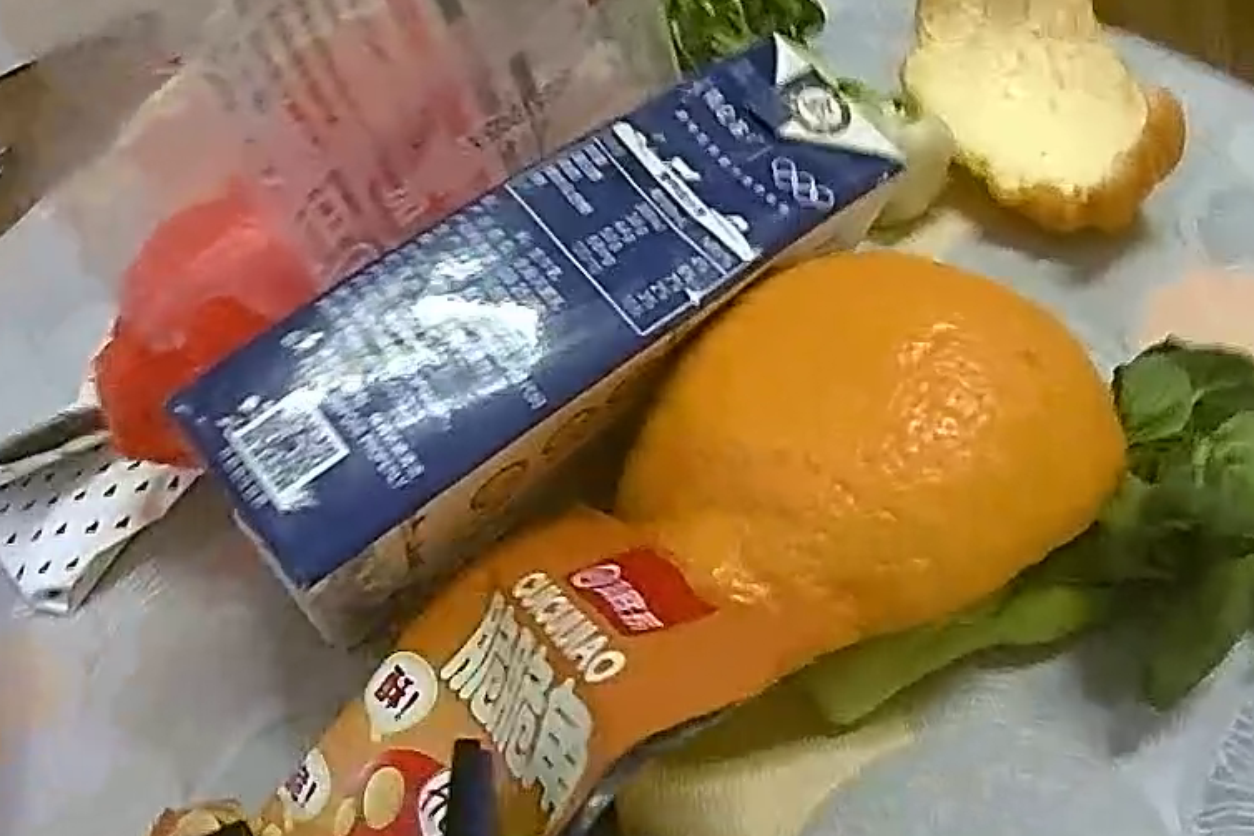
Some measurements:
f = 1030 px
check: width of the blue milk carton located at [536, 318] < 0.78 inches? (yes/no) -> no
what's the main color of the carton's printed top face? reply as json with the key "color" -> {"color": "blue"}
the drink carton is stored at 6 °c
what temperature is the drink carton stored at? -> 6 °c
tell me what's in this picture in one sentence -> an orange fruit, a drink carton, some snack packaging, leafy greens and a piece of bread-like food are piled together on a pale surface.
